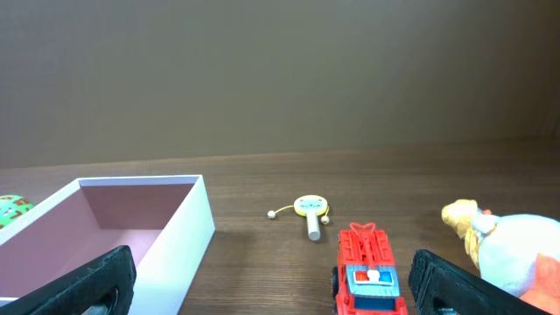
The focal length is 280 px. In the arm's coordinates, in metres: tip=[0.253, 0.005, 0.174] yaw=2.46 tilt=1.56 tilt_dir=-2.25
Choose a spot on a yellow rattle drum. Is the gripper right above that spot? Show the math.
Yellow rattle drum: at (311, 210)
Where the gripper would land: below the image
Error right in the image ≈ 0.033 m
Error up in the image ≈ 0.271 m
Image right, in the arm's axes = (cos(yaw), sin(yaw)) = (cos(2.46), sin(2.46)) = (-0.777, 0.630)
Image up, in the arm's axes = (-sin(yaw), cos(yaw)) = (-0.630, -0.777)
Move = error right × image right + error up × image up = 0.033 × (-0.777, 0.630) + 0.271 × (-0.630, -0.777) = (-0.196, -0.190) m
New position = tip + move = (0.253, 0.005) + (-0.196, -0.190) = (0.057, -0.185) m
Distance to move = √((-0.196)² + (-0.190)²) = 0.273 m
Lined up (within 0.02 m)? 0.273 ≥ 0.02, so no
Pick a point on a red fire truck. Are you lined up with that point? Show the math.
Red fire truck: at (369, 271)
Where the gripper would land: below the image
Error right in the image ≈ 0.064 m
Error up in the image ≈ 0.098 m
Image right, in the arm's axes = (cos(yaw), sin(yaw)) = (cos(2.46), sin(2.46)) = (-0.777, 0.630)
Image up, in the arm's axes = (-sin(yaw), cos(yaw)) = (-0.630, -0.777)
Move = error right × image right + error up × image up = 0.064 × (-0.777, 0.630) + 0.098 × (-0.630, -0.777) = (-0.111, -0.036) m
New position = tip + move = (0.253, 0.005) + (-0.111, -0.036) = (0.142, -0.031) m
Distance to move = √((-0.111)² + (-0.036)²) = 0.117 m
Lined up (within 0.02 m)? 0.117 ≥ 0.02, so no
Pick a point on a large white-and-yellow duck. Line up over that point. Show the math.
Large white-and-yellow duck: at (513, 249)
Where the gripper would land: below the image
Error right in the image ≈ 0.199 m
Error up in the image ≈ 0.123 m
Image right, in the arm's axes = (cos(yaw), sin(yaw)) = (cos(2.46), sin(2.46)) = (-0.777, 0.630)
Image up, in the arm's axes = (-sin(yaw), cos(yaw)) = (-0.630, -0.777)
Move = error right × image right + error up × image up = 0.199 × (-0.777, 0.630) + 0.123 × (-0.630, -0.777) = (-0.232, 0.030) m
New position = tip + move = (0.253, 0.005) + (-0.232, 0.030) = (0.021, 0.035) m
Distance to move = √((-0.232)² + 0.030²) = 0.234 m
Lined up to begin with (within 0.02 m)? 0.234 ≥ 0.02, so no
